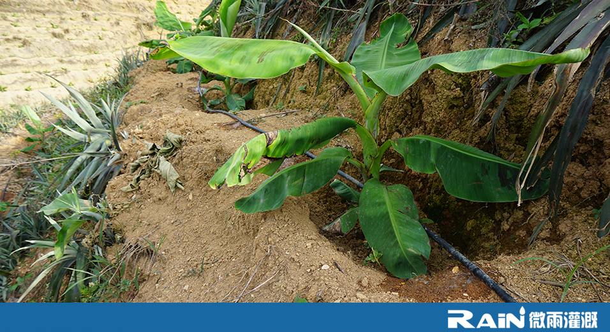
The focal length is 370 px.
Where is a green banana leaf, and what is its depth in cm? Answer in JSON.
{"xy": [471, 64], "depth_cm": 84.9}
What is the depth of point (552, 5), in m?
1.194
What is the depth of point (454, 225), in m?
1.391
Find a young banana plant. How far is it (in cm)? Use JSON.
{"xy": [370, 90], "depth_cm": 122.4}
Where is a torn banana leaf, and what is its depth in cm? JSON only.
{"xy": [466, 170], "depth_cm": 113.7}
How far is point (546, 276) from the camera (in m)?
0.979
